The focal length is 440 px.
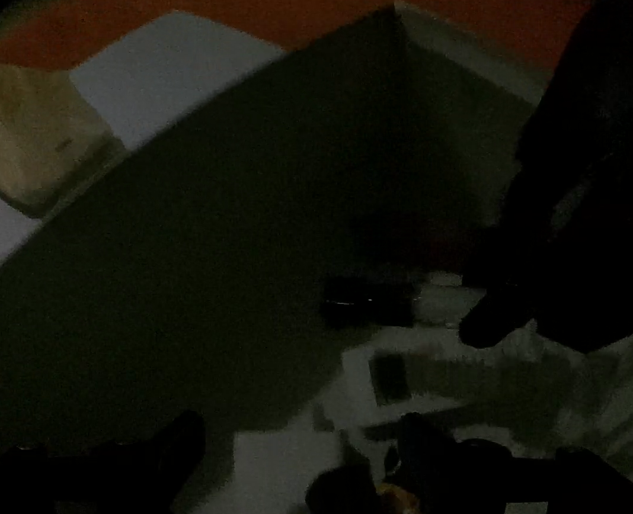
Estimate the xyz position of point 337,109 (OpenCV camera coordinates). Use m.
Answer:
(0.012, -0.085, 0.246)

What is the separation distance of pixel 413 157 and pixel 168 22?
317 millimetres

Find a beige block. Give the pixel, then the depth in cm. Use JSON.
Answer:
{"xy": [28, 137], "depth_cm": 25.8}

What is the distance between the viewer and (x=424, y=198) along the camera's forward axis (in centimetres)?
32.1

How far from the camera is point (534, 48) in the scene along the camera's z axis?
1.441ft

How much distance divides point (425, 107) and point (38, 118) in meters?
0.265

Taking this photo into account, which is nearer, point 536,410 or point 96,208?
point 96,208

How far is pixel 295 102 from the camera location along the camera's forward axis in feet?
0.725

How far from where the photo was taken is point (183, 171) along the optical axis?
0.196 m

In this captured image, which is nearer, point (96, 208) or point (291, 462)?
point (96, 208)

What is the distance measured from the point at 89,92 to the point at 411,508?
42.1cm

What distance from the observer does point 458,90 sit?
24.8 centimetres

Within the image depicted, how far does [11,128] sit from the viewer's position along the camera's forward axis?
0.260m

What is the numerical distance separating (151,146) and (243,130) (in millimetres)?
49

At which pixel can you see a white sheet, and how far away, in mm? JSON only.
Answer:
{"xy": [165, 60], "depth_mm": 371}

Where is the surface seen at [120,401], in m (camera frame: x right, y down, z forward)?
(-0.116, 0.083, 0.234)

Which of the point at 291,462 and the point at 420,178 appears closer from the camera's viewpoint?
the point at 291,462

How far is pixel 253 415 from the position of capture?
0.765 feet

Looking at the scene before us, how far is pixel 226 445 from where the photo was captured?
8.82 inches
